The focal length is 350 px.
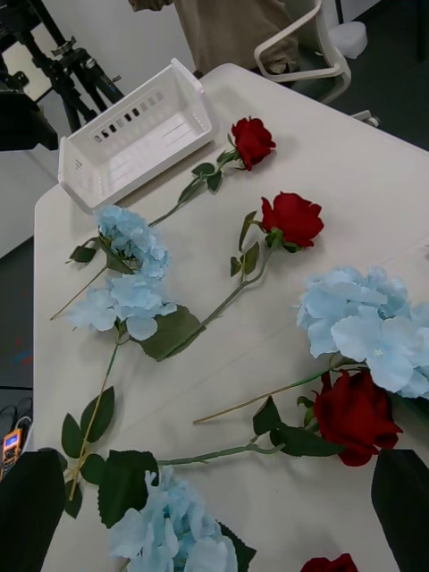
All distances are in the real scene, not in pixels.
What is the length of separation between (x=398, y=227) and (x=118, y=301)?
1.239 feet

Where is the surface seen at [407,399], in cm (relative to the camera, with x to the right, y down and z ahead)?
(18.5, 10.6, 32.7)

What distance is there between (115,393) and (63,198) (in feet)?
2.33

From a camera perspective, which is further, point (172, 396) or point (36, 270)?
point (36, 270)

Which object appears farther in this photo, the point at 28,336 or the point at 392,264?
the point at 28,336

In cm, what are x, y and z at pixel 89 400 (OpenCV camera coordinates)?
(-18.1, 17.2, 52.8)

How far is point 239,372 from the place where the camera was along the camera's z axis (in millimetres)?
442

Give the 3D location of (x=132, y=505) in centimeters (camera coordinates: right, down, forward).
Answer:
(-7.7, 21.7, 34.5)

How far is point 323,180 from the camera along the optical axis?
565 millimetres

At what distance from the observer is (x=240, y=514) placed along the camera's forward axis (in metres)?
0.35

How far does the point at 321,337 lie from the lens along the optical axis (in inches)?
11.75

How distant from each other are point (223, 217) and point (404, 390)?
41.6cm

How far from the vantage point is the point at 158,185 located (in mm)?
799

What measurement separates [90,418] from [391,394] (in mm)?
374

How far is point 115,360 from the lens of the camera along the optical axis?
1.807 ft

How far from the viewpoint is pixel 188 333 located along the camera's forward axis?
1.669 ft

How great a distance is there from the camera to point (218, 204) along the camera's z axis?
65.5cm

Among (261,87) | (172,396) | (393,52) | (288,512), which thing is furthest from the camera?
(393,52)

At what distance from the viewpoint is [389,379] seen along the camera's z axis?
28.6cm

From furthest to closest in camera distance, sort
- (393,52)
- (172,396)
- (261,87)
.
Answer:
(393,52)
(261,87)
(172,396)

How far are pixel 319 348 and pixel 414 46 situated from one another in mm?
2359

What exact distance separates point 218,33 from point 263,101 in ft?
1.84

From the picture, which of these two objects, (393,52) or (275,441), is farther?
(393,52)
